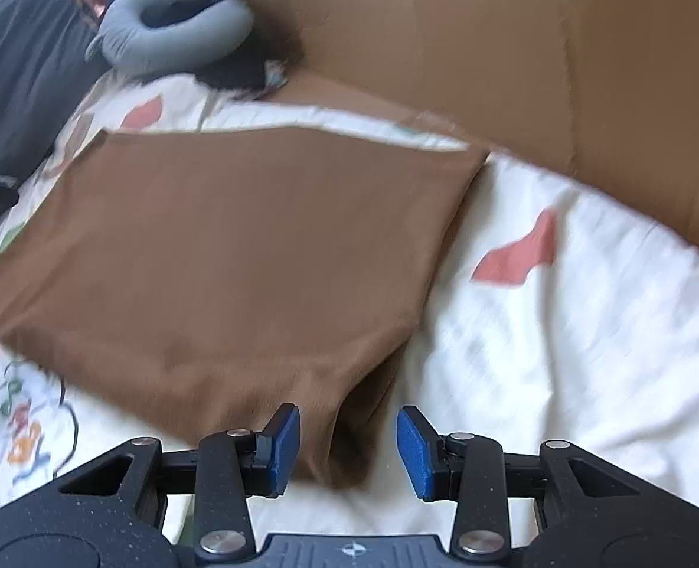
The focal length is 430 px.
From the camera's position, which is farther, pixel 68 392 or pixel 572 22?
pixel 68 392

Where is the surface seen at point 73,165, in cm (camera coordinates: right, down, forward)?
(-39.6, -17.7, 52.6)

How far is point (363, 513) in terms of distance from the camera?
8.06 inches

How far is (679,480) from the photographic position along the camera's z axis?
0.164 metres

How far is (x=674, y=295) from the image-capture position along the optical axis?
230 mm

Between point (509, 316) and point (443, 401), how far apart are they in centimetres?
7.2

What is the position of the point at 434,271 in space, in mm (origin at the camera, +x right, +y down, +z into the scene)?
(60, -9, 307)

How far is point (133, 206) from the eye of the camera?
1.450ft

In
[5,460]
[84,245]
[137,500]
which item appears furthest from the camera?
[84,245]

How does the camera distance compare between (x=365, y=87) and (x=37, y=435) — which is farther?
(x=365, y=87)

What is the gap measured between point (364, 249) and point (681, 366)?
0.753 ft

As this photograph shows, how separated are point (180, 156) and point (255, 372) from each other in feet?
1.110

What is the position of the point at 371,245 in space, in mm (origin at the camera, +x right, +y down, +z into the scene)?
(16, -28, 319)

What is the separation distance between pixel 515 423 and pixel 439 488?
14.8cm

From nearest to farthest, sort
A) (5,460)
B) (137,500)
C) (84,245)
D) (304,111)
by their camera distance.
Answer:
(137,500) → (5,460) → (84,245) → (304,111)

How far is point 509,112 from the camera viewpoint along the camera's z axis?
36.9 centimetres

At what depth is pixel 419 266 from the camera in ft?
0.967

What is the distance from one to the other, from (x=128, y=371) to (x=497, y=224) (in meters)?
0.295

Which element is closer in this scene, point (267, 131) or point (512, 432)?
point (512, 432)

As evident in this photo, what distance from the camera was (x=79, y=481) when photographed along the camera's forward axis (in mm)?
65

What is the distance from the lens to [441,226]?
0.311m

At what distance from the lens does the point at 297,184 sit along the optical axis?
38.9cm

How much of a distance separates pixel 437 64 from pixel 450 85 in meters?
0.026
